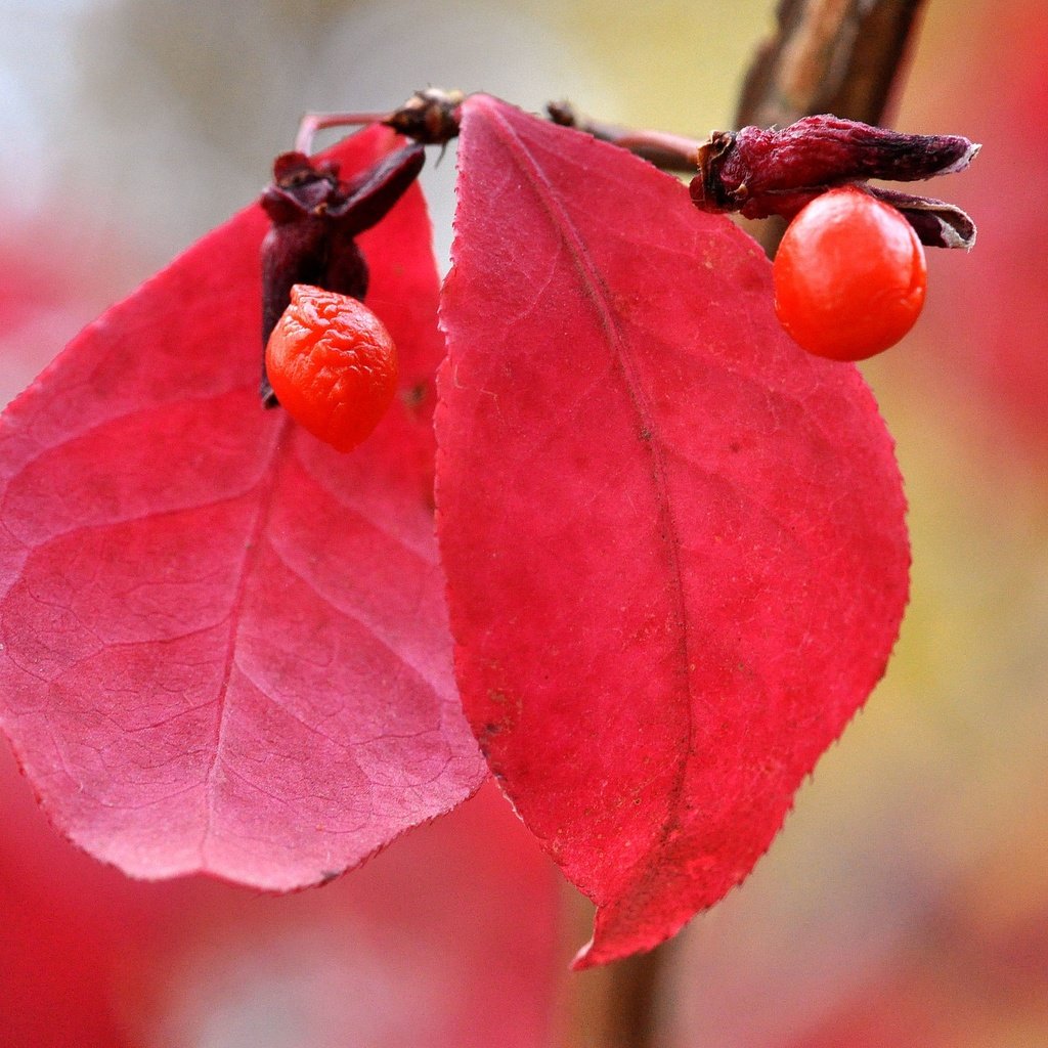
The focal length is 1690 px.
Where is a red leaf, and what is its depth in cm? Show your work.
Position in the image: (645, 525)
Edge pixels: (581, 135), (707, 903)
Apparent span = √((707 − 581)² + (903 − 135)²) = 778 px
Actual span ≈ 3.2 cm
Depth = focal length × actual span ÷ apparent span = 1690 × 3.2 ÷ 778 = 7.0 cm
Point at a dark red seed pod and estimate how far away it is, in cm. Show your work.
Position in the image: (827, 167)
Edge pixels: (699, 163), (965, 167)
Apparent span = √((965 − 699)² + (167 − 163)²) = 266 px
Actual span ≈ 1.0 cm
Depth = focal length × actual span ÷ apparent span = 1690 × 1.0 ÷ 266 = 6.4 cm
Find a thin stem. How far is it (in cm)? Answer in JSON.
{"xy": [634, 138], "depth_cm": 8.1}
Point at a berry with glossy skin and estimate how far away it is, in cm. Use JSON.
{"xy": [847, 274], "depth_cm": 6.2}
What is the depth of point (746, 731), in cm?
7.0
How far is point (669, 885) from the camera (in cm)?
7.0
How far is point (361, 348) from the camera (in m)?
0.07
